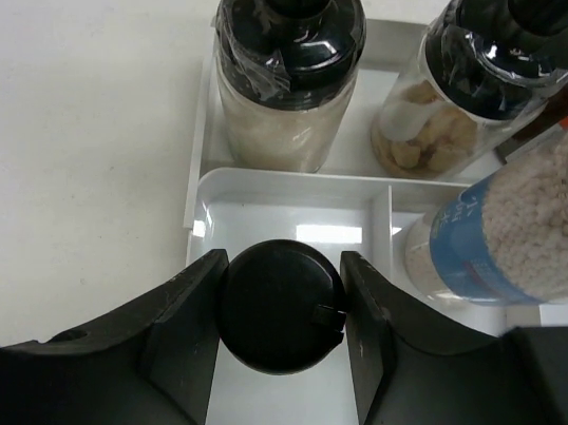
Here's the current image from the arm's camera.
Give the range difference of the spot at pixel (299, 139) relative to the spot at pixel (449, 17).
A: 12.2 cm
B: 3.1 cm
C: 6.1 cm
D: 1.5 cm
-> B
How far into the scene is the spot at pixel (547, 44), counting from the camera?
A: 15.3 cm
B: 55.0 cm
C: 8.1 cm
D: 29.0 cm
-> A
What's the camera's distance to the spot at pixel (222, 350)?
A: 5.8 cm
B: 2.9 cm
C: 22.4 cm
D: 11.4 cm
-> C
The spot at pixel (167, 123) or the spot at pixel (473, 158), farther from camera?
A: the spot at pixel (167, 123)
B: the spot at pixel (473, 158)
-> A
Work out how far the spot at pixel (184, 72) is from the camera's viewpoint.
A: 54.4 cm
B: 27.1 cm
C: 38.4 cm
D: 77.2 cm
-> B
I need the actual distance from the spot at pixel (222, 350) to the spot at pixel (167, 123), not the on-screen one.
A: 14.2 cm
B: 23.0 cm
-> A
